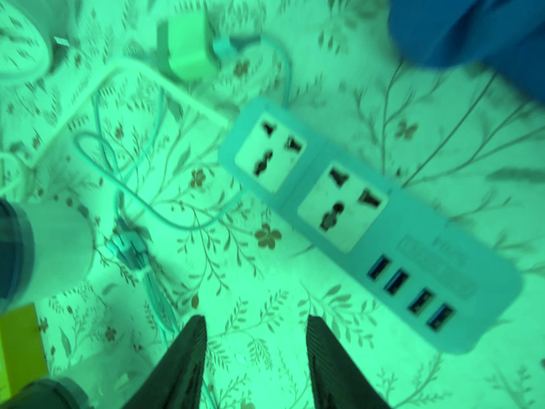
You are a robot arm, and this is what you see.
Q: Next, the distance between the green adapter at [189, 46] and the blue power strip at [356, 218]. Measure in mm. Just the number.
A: 168
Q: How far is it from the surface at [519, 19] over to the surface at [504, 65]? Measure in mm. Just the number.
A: 27
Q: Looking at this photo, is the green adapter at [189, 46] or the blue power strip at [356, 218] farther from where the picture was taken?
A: green adapter
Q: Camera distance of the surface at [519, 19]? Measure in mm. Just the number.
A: 105
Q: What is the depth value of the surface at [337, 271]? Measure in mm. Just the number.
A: 157
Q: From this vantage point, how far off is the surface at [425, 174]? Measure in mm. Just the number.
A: 145
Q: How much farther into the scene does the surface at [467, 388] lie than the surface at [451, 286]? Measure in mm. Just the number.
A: 23
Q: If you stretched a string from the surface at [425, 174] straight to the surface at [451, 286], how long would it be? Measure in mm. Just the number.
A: 62
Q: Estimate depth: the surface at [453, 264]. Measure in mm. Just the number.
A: 113
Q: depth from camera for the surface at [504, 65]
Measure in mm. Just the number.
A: 127
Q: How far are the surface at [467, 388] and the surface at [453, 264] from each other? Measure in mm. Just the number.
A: 76
